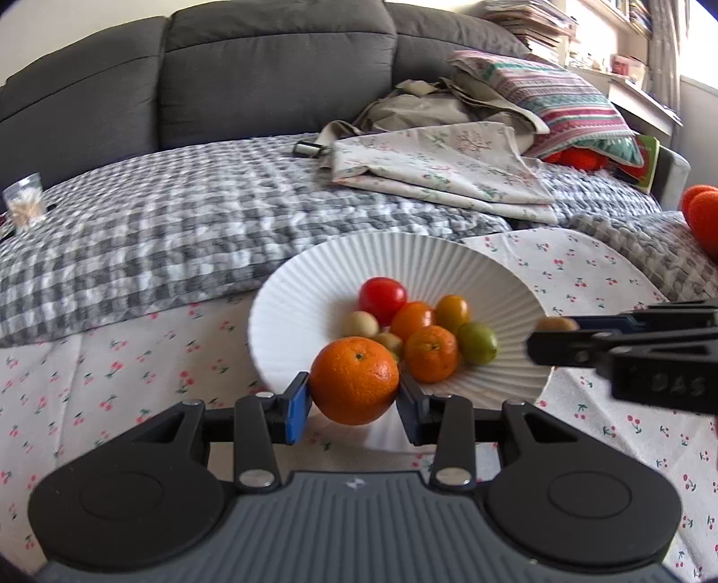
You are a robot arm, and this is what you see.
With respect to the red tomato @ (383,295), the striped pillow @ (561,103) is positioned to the right in the frame.
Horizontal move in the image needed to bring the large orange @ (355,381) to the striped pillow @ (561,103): right.
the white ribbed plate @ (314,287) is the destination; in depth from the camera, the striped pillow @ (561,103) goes closer
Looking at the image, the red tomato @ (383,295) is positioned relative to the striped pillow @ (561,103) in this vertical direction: down.
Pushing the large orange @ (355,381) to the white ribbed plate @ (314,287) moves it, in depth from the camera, farther
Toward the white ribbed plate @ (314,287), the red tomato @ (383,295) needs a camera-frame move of 5 centimeters to the left, 1 centimeter up and 2 centimeters forward.
